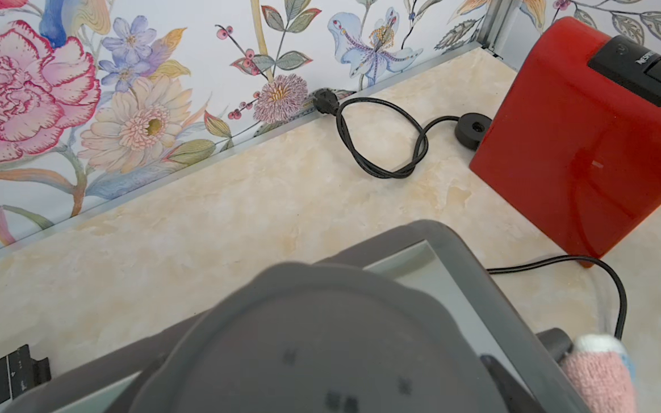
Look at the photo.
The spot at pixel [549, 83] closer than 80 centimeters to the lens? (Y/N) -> Y.
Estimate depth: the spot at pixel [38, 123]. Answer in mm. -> 374 millimeters.
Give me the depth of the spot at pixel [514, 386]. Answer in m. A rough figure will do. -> 0.09 meters.
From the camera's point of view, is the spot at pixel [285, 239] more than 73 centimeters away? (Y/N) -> N.
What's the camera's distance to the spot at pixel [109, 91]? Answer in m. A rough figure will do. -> 0.39 meters.
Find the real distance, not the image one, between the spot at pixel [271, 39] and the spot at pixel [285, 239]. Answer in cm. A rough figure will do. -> 24 centimeters.
